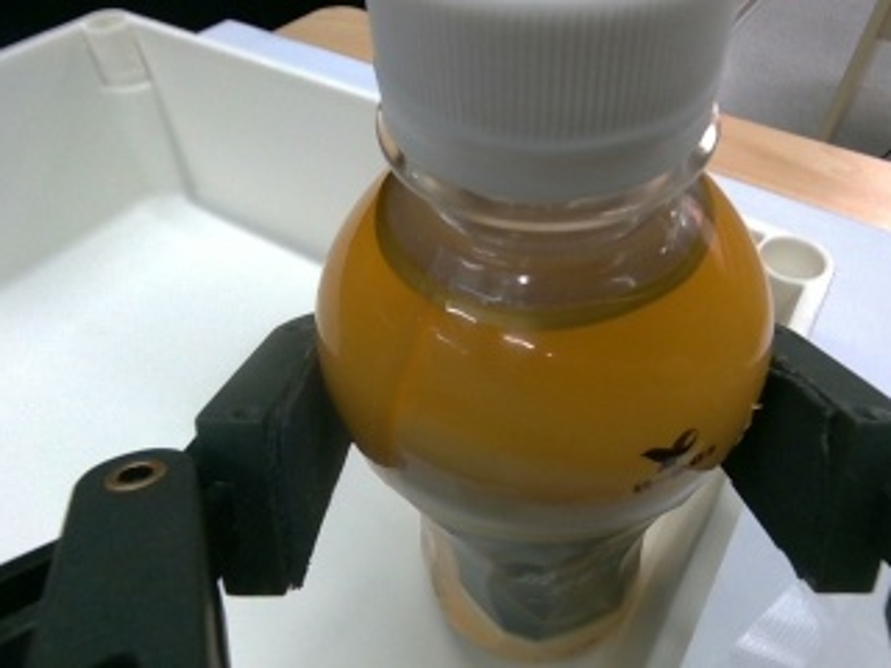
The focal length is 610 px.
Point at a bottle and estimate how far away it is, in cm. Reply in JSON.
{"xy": [541, 304], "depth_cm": 6.7}
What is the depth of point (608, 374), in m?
0.067
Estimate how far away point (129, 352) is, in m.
0.240
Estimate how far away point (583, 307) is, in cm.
6.7
